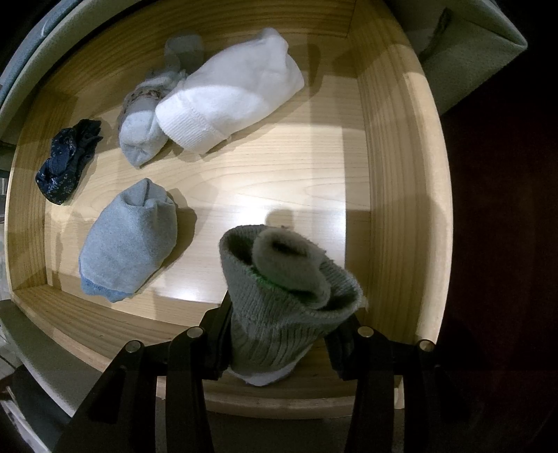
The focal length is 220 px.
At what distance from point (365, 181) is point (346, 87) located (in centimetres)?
9.6

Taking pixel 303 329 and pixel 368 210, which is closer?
pixel 303 329

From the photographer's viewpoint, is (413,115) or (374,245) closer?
(413,115)

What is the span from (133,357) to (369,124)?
0.210 metres

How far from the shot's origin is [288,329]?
6.8 centimetres

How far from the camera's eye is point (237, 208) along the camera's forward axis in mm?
168

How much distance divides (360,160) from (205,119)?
4.95 inches

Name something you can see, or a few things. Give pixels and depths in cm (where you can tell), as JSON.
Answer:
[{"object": "rolled grey-green sock", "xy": [289, 300]}, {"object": "light blue sock roll", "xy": [129, 244], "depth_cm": 12.7}, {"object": "large white sock", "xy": [230, 94], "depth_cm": 12.5}]

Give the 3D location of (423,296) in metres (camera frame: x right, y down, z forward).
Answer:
(0.070, 0.029, 0.081)

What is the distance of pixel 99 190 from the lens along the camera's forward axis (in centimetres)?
18.0

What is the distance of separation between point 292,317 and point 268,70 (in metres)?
0.157

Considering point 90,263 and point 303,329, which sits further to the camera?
point 90,263

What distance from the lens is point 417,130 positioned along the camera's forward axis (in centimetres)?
8.3

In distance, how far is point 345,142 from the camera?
0.535ft

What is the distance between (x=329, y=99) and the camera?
164mm

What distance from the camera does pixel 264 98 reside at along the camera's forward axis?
0.139 m

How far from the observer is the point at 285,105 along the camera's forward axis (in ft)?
0.546

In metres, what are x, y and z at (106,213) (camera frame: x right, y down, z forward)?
(-0.125, -0.016, 0.125)
